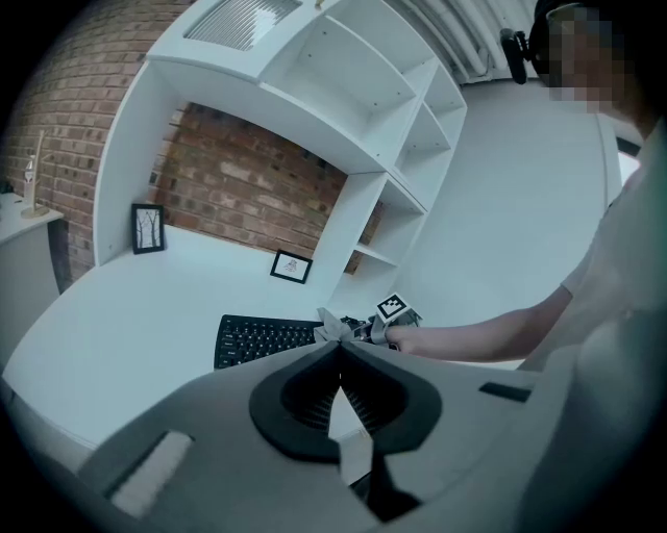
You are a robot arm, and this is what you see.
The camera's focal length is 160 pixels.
Give the pixel coordinates of the keyboard. -> <261, 337>
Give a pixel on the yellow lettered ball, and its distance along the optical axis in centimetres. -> I can't spot any yellow lettered ball.
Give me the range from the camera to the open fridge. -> I can't spot any open fridge.
